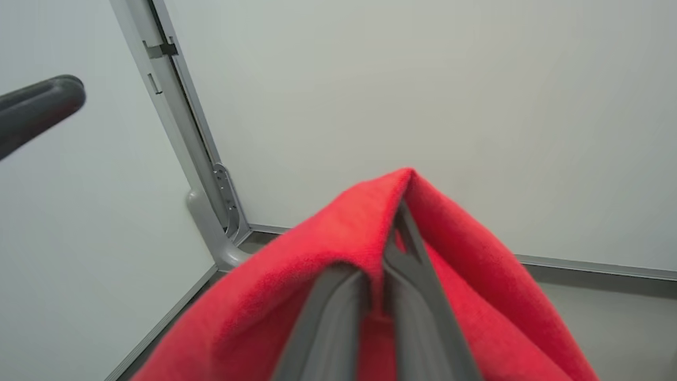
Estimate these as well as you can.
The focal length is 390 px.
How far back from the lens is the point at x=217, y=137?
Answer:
80.6cm.
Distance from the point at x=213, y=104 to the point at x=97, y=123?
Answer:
23.0cm.
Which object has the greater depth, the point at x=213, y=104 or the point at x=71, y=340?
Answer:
The point at x=213, y=104.
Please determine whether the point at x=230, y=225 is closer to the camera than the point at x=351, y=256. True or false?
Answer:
False.
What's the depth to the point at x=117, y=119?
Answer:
59.6cm.
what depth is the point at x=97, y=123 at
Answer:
57.0cm.
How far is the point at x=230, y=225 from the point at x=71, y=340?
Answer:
37.9cm.
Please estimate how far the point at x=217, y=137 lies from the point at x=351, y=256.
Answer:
77.1cm.
